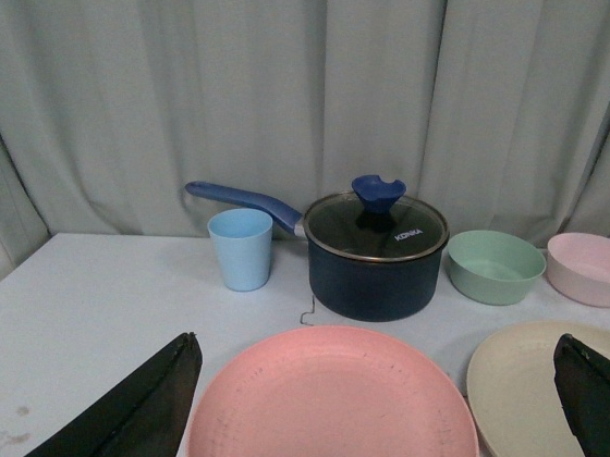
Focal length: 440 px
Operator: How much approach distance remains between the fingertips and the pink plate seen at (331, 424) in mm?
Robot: 170 millimetres more.
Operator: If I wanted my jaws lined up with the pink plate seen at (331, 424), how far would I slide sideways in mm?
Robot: Around 6 millimetres to the left.
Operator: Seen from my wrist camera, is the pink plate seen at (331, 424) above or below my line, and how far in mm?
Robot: You need 252 millimetres down.
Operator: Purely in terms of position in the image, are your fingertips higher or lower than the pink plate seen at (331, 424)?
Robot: In the image, the fingertips appear higher than the pink plate seen at (331, 424).
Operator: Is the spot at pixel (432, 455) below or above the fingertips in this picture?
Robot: The spot at pixel (432, 455) appears below the fingertips in the picture.
